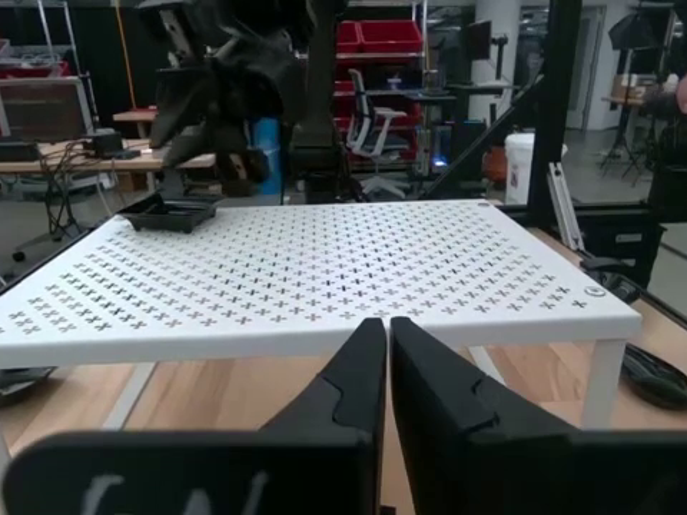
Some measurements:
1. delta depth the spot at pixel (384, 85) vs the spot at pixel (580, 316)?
458.0cm
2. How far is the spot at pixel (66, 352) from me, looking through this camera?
19.7cm
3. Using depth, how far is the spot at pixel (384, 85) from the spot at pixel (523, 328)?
493.9cm
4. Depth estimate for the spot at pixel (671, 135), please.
74.1cm
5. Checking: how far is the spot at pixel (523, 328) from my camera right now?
20.7cm
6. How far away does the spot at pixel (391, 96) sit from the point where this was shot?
448.4cm
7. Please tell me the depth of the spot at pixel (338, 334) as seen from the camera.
20.2cm
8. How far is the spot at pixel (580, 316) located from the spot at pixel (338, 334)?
11.1cm
